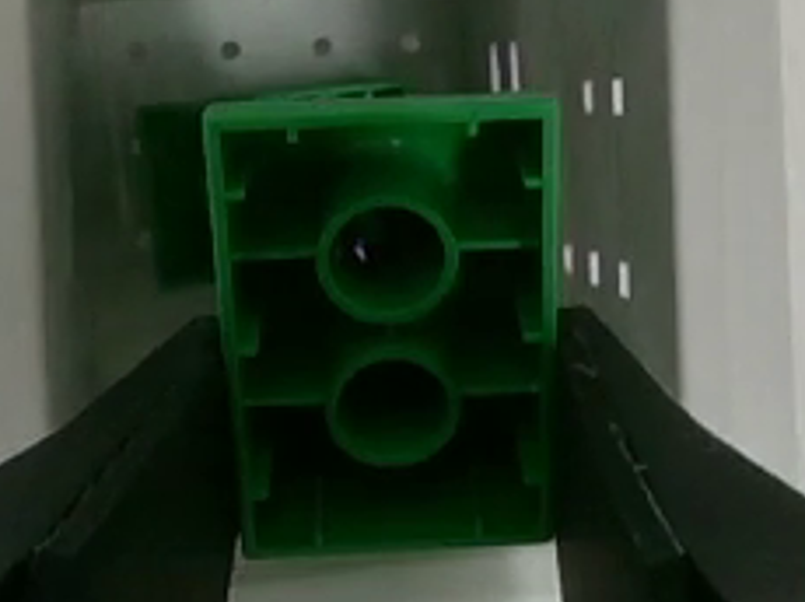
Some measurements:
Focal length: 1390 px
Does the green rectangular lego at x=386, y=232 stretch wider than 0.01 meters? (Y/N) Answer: Y
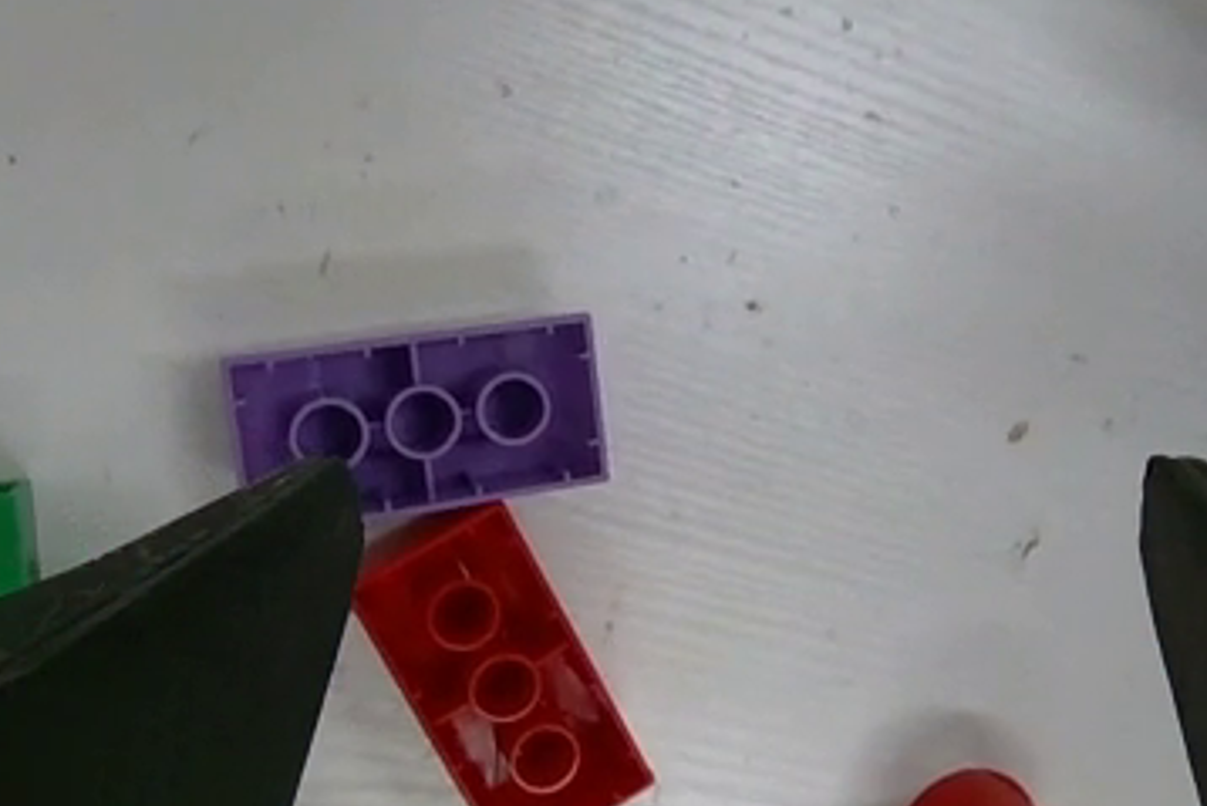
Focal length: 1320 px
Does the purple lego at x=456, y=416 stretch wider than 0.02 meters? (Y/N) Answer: Y
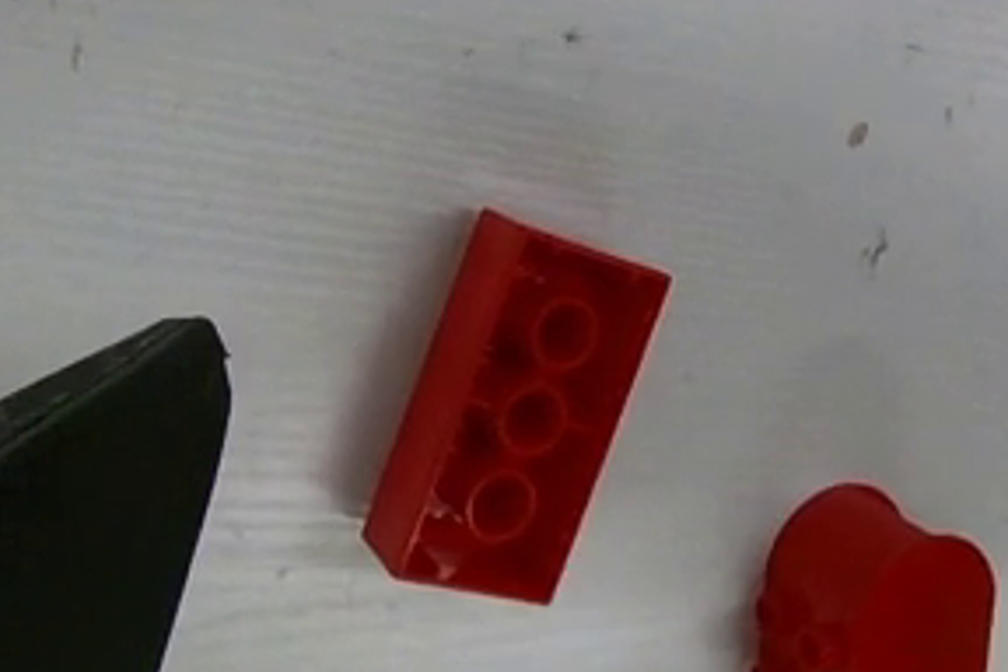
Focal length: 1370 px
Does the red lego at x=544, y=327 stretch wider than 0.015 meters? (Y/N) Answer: Y
